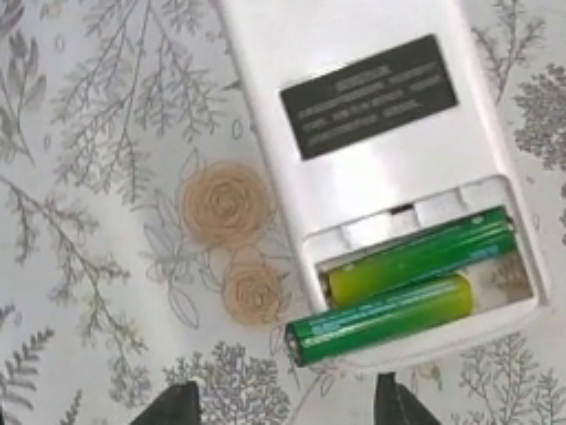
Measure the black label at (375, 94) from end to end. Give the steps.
True span ≈ 3.6 cm
Endpoints: (293, 125), (446, 69)
Span in the image = √((446 - 293)² + (125 - 69)²) = 163 px
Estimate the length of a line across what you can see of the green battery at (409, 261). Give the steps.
True span ≈ 4.3 cm
Endpoints: (328, 290), (511, 226)
Span in the image = √((511 - 328)² + (290 - 226)²) = 194 px
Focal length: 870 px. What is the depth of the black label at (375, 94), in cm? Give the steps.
Depth = focal length × true span / span in the image = 870 × 3.6 / 163 = 19.2 cm
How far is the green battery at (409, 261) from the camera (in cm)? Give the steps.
Depth = focal length × true span / span in the image = 870 × 4.3 / 194 = 19.3 cm
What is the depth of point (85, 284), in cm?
37.4
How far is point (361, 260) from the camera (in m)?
0.20
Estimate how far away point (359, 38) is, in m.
0.19
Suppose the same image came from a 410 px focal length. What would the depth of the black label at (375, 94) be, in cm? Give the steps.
Depth = focal length × true span / span in the image = 410 × 3.6 / 163 = 9.1 cm
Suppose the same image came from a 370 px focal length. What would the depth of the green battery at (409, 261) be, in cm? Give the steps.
Depth = focal length × true span / span in the image = 370 × 4.3 / 194 = 8.2 cm
